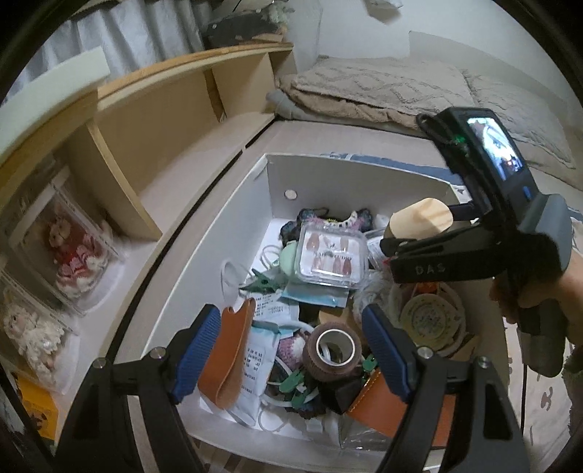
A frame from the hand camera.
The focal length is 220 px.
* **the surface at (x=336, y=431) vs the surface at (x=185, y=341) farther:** the surface at (x=336, y=431)
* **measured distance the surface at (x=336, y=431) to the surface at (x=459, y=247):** 16 cm
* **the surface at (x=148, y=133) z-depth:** 49 cm
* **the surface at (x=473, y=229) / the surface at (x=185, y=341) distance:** 18 cm
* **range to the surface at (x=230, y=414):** 17 cm
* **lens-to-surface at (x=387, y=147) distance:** 53 cm
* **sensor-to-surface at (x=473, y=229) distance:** 11 cm
